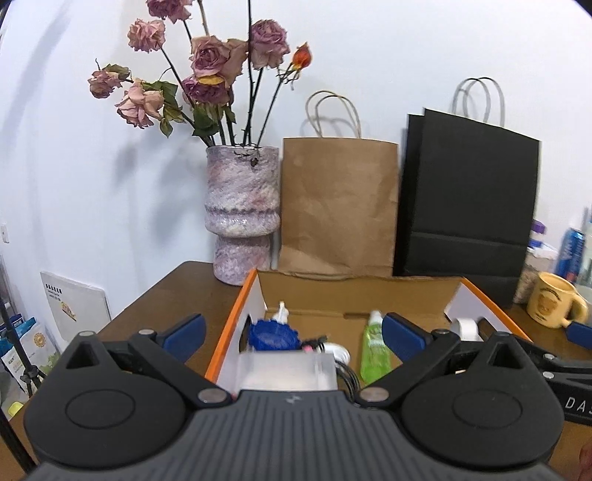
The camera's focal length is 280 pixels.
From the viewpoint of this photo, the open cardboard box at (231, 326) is 25.1 centimetres away.
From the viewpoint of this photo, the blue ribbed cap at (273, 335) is 27.7 centimetres away.
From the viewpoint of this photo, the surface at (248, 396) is 5.9 centimetres away.
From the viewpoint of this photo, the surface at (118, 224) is 62.5 centimetres away.
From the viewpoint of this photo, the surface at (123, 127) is 54.3 centimetres away.
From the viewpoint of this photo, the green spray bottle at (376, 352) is 27.9 centimetres away.
